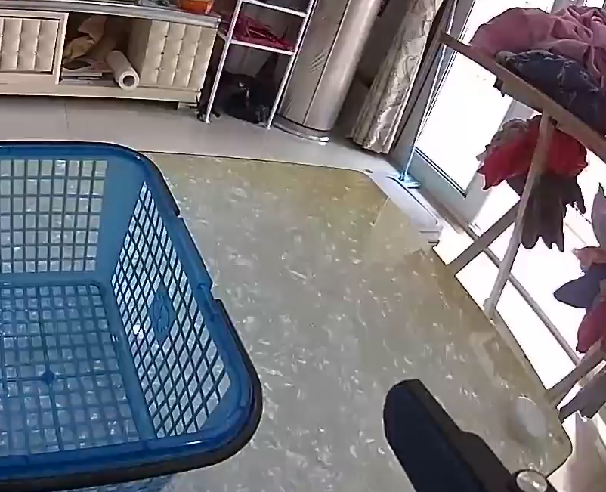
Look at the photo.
> How far does the spot at pixel (109, 42) lie from the point of view of this shot? In inches, please.
65.4 in
> Is the spot at pixel (177, 39) nearer to the camera than the spot at pixel (308, 307), or the other way round?
the spot at pixel (308, 307)
> How far back from the lens is the spot at pixel (221, 478)? In inches, please.
11.8 in
> Under 40 in from the camera, the spot at pixel (38, 111)? (Y/N)
N
> checking depth order, the spot at pixel (76, 413) or the spot at pixel (310, 340) nearer the camera?
the spot at pixel (76, 413)
> What's the length of the vector from the spot at pixel (109, 42) to the spot at pixel (177, 39)? In inches, please.
13.1 in
> Roughly how far is the spot at pixel (76, 413) from the spot at pixel (310, 340) in the actual scene? In inches, please.
9.2 in
